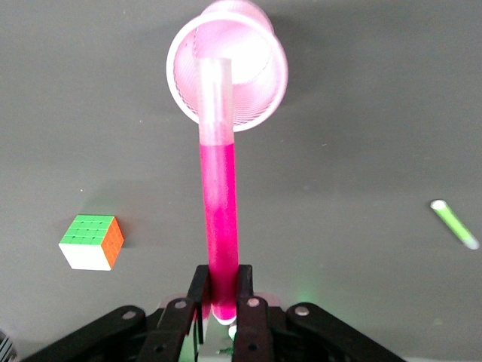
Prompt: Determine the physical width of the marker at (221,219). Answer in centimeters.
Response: approx. 1.5 centimeters

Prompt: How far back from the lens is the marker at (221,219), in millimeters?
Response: approx. 133 millimeters

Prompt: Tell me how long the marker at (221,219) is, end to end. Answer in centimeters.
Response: approx. 12.4 centimeters

